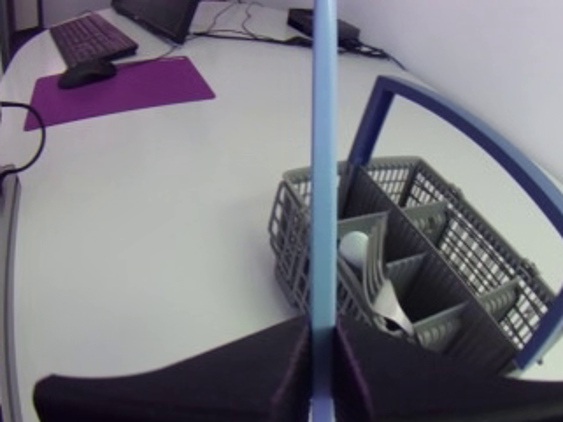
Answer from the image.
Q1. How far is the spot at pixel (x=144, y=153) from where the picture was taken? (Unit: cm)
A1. 53.8

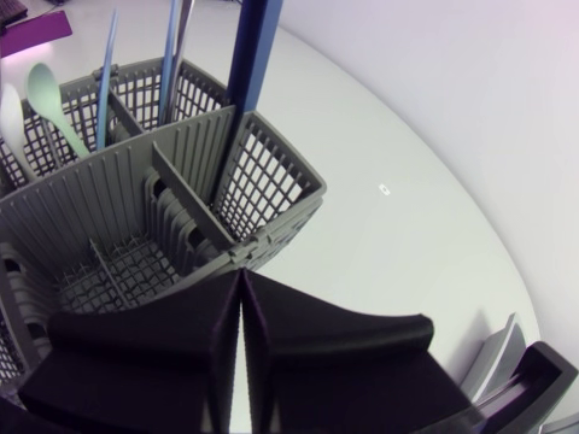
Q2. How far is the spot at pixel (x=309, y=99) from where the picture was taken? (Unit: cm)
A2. 43.4

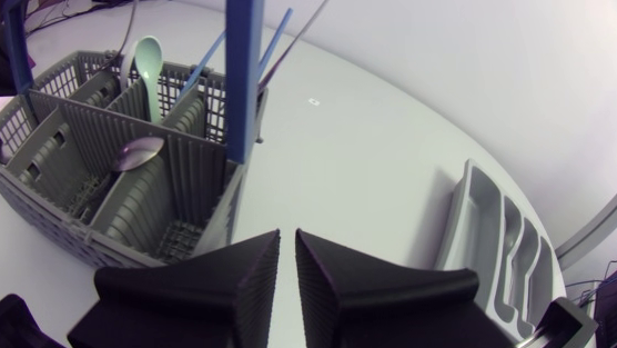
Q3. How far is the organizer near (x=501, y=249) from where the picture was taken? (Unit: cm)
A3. 25.0

